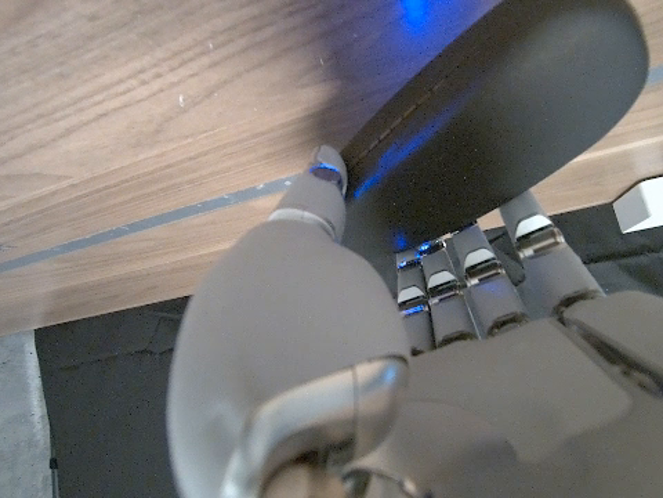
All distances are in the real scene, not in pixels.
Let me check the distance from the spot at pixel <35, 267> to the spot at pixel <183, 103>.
352 mm
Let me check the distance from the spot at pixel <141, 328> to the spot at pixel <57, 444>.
374 mm
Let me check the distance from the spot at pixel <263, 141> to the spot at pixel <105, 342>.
802 mm
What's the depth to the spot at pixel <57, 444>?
851 mm
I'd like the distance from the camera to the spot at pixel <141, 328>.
772 mm
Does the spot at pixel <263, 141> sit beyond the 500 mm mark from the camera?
no
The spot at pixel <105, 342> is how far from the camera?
808 mm
